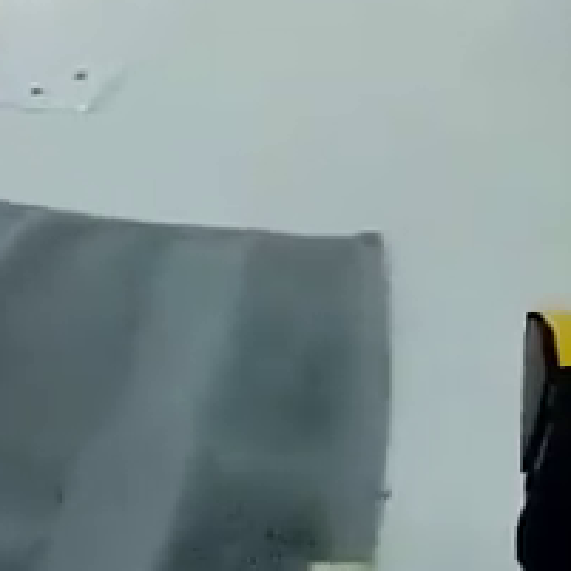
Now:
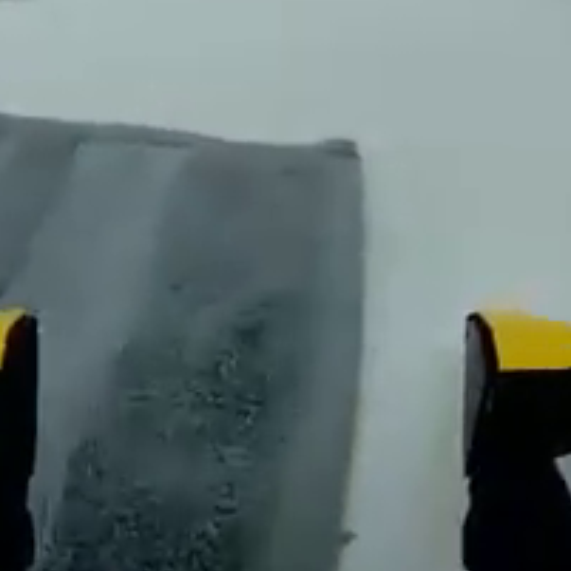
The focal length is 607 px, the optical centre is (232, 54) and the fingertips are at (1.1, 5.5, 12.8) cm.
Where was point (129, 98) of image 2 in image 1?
[193, 200]
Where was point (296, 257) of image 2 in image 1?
[334, 328]
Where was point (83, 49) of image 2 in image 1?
[148, 159]
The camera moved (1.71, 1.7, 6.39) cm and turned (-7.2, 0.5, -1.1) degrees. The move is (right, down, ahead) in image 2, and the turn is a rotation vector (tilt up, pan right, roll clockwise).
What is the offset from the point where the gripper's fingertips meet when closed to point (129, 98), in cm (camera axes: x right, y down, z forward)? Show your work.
Same point in image 1: (193, 200)
Lens distortion: small
Corrected for the turn = (193, 200) rotated by (7.2, -0.5, 1.1) degrees = (187, 121)
Disparity in x = 187 − 129 = 58 px
Pixels from centre = 187 − 232 = -45 px
Depth = (focal length × move right − pixels from centre × move ahead) ÷ disparity = (607 × 1.71 − (-45) × 6.39) ÷ 58 = (1037.97 − (-287.55)) ÷ 58 = 1325.52 ÷ 58 = 22.9 cm
Right of the camera = (x − centre x) × depth ÷ focal length = (129 − 232) × 22.9 ÷ 607 = -3.9 cm
Down from the camera = (y − centre y) × depth ÷ focal length = (98 − 54) × 22.9 ÷ 607 = 1.7 cm
From the fingertips = (right, down, depth) − fingertips = (-3.9, 1.7, 22.9) − (1.1, 5.5, 12.8) = (-5.0, -3.8, 10.1) cm
Between the fingers? no
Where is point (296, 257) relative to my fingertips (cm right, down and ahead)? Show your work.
Same point in image 1: (334, 328)
Lens distortion: too large to triangulate
Depth ≈ 16.3 cm
Right of the camera ≈ 1.8 cm
Down from the camera ≈ 5.7 cm
From the fingertips = (right, down, depth) − fingertips = (1.8, 5.7, 16.3) − (1.1, 5.5, 12.8) = (0.7, 0.2, 3.5) cm
Between the fingers? no
